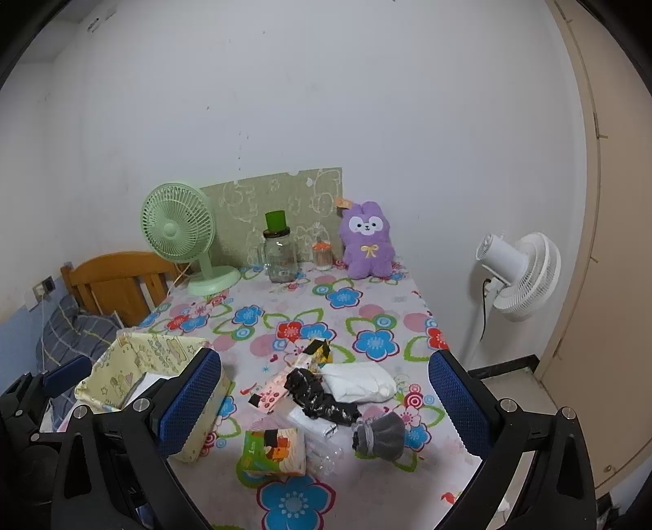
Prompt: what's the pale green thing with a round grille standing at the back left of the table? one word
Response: fan

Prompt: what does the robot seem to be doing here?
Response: tidying up a cluttered table

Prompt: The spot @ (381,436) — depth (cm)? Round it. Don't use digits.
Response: Twenty-three centimetres

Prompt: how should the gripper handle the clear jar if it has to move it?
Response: grip it gently but firmly around the body and keep it upright, since it looks like it could break.

